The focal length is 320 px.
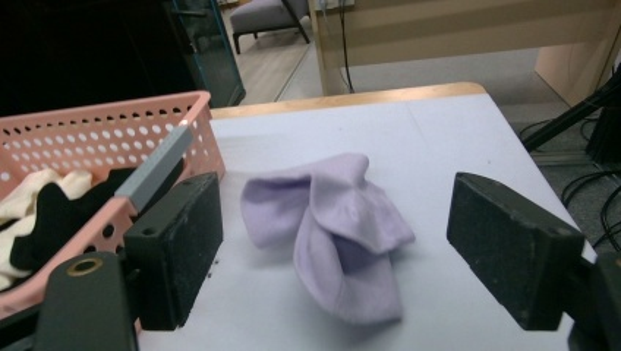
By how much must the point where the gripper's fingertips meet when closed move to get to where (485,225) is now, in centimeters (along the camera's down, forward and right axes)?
(0.5, -2.9, 3.7)

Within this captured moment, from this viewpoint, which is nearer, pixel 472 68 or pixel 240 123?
pixel 240 123

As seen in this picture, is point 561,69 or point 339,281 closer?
point 339,281

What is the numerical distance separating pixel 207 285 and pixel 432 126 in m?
0.254

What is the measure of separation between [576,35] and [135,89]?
1805 mm

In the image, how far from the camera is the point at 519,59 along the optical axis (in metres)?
1.916

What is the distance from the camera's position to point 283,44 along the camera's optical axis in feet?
10.503

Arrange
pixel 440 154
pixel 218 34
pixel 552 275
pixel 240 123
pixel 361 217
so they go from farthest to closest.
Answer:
pixel 218 34 → pixel 240 123 → pixel 440 154 → pixel 361 217 → pixel 552 275

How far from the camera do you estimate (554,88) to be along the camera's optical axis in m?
1.581

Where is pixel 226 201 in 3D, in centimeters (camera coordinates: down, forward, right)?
(2.3, 29.0, -7.6)

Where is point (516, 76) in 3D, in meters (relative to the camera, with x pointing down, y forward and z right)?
(-0.556, 1.758, 1.155)

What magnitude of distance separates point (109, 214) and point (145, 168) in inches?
1.52

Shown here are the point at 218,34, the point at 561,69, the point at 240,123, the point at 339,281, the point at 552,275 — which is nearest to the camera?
the point at 552,275

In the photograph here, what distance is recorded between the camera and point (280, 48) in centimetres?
308.8

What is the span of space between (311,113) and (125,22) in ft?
3.843

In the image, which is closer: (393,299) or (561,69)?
(393,299)

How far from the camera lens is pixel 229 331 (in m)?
0.189

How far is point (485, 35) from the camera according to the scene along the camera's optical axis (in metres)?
1.286

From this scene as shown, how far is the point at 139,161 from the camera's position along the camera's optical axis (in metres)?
0.337

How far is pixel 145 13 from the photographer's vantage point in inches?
48.72

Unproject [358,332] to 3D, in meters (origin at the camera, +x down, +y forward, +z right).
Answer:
(0.086, 0.174, 0.027)

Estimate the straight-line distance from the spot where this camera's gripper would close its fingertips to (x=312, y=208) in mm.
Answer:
73

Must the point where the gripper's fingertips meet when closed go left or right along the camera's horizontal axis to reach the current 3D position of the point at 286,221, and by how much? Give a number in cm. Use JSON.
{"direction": "left", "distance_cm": 2.5}

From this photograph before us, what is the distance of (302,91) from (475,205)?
2137mm

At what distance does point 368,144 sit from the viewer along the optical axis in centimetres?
31.8

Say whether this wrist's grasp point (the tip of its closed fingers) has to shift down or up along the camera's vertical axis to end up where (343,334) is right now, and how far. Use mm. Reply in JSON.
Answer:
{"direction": "down", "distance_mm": 79}

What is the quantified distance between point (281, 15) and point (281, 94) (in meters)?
1.212
